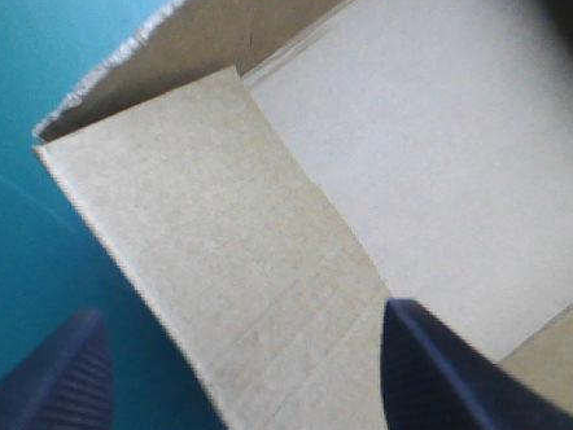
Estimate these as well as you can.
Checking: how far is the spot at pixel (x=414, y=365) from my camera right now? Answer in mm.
102 millimeters.
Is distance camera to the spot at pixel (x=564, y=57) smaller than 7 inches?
No.
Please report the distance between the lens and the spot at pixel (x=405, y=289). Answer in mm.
296 millimeters.
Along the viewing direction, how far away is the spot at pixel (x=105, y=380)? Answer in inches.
4.4 inches.
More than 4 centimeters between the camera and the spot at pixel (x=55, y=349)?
Yes.
